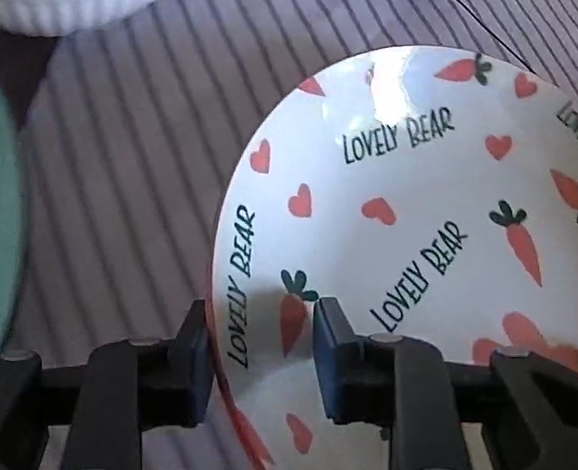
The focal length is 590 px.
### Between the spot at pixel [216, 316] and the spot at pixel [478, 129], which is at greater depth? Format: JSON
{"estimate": "spot at pixel [478, 129]"}

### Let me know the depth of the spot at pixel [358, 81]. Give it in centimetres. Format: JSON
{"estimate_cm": 20.4}

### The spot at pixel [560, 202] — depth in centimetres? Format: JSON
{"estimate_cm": 22.4}

